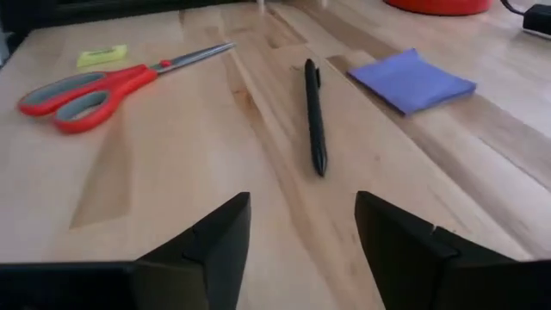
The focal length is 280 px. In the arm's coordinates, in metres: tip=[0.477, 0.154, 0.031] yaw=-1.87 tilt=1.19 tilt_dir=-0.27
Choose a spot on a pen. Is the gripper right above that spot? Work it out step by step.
Pen: at (314, 117)
Where the gripper would land: (307, 251)
Offset right in the picture ≈ 0.011 m
Offset up in the picture ≈ 0.097 m
Picture right, in the arm's axes = (cos(yaw), sin(yaw)) = (cos(-1.87), sin(-1.87)) = (-0.295, -0.956)
Picture up, in the arm's axes = (-sin(yaw), cos(yaw)) = (0.956, -0.295)
Move = offset right × picture right + offset up × picture up = 0.011 × (-0.295, -0.956) + 0.097 × (0.956, -0.295) = (0.089, -0.039) m
New position = tip + move = (0.477, 0.154) + (0.089, -0.039) = (0.566, 0.115) m
Distance to move = √(0.089² + (-0.039)²) = 0.097 m
Lined up (within 0.02 m)? 0.097 ≥ 0.02, so no
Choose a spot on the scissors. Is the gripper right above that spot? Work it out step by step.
Scissors: at (85, 86)
Where the gripper would land: (307, 251)
Offset right in the picture ≈ -0.175 m
Offset up in the picture ≈ 0.140 m
Picture right, in the arm's axes = (cos(yaw), sin(yaw)) = (cos(-1.87), sin(-1.87)) = (-0.295, -0.956)
Picture up, in the arm's axes = (-sin(yaw), cos(yaw)) = (0.956, -0.295)
Move = offset right × picture right + offset up × picture up = -0.175 × (-0.295, -0.956) + 0.140 × (0.956, -0.295) = (0.185, 0.126) m
New position = tip + move = (0.477, 0.154) + (0.185, 0.126) = (0.662, 0.280) m
Distance to move = √(0.185² + 0.126²) = 0.224 m
Lined up (within 0.02 m)? 0.224 ≥ 0.02, so no
